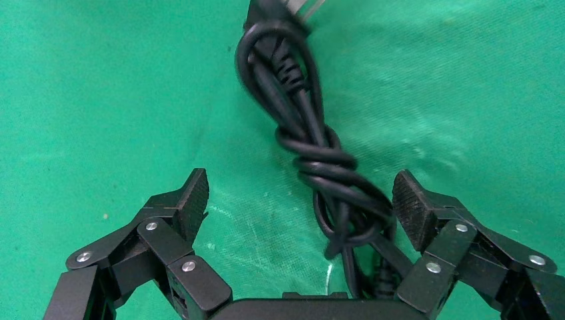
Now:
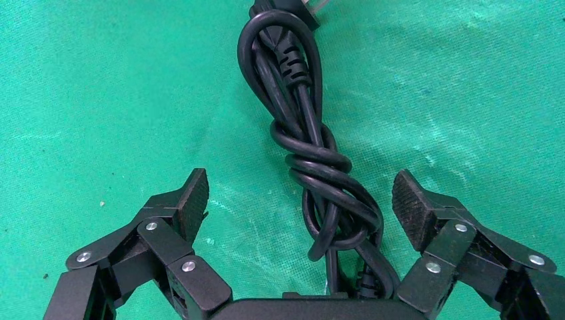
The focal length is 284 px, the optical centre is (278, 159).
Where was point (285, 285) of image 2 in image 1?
[286, 285]
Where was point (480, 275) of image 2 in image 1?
on the gripper
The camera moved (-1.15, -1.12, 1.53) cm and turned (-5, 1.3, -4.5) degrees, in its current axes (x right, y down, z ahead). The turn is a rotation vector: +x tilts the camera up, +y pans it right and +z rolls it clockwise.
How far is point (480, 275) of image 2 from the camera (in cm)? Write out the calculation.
Match in image 1: it moves with the camera, so can't triangulate
Estimated depth ~ 10.1 cm
